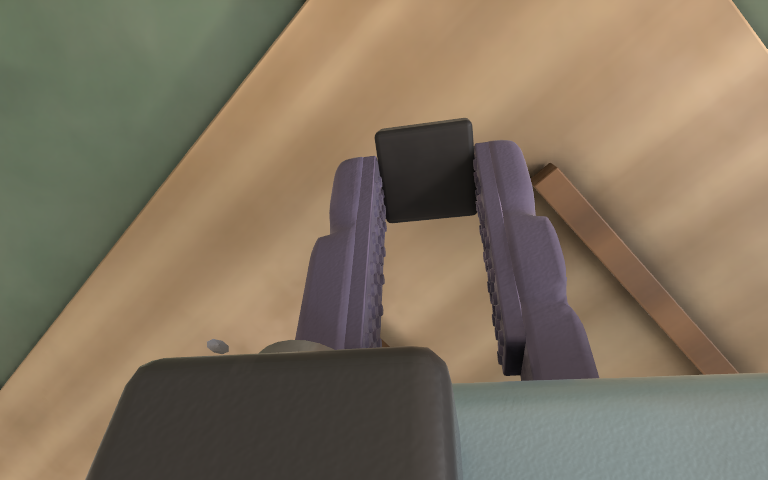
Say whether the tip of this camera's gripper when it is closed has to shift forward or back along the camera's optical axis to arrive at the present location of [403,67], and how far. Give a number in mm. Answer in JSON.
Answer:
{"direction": "forward", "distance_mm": 62}

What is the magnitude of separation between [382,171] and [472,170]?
23mm

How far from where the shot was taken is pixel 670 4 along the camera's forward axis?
0.528ft

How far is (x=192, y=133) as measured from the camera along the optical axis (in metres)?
0.214

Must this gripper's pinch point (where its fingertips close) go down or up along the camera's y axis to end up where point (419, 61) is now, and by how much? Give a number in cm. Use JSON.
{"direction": "up", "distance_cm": 5.7}

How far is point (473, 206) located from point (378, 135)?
0.101 feet

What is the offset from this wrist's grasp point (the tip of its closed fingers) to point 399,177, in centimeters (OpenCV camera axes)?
(0.4, 0.1, -0.6)

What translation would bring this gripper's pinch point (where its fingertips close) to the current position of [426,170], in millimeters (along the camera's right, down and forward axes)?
(11, -1, -7)

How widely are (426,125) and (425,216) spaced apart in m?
0.024

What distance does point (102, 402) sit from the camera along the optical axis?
0.269 meters

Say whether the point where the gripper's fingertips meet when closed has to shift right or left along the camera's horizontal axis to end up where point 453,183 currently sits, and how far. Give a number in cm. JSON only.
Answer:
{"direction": "right", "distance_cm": 1.8}

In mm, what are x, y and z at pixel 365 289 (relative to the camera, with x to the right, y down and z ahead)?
(-4, 10, 85)

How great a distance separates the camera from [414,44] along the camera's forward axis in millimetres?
176

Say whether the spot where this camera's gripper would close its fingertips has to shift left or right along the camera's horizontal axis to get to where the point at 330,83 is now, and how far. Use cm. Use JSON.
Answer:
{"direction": "left", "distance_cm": 2.3}

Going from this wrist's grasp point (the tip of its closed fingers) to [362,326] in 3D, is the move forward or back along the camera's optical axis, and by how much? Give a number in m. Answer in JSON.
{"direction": "back", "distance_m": 0.038}

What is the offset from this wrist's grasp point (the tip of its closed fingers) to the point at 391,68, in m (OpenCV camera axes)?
(0.003, -0.055, 0.063)

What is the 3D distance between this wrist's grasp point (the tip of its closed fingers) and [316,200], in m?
0.093

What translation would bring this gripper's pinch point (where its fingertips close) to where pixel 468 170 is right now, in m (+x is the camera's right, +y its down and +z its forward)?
(0.022, 0.000, -0.009)

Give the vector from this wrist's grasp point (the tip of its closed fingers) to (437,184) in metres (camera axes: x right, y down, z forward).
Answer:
(0.014, 0.003, -0.006)

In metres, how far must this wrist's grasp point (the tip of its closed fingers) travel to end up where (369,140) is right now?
0.080
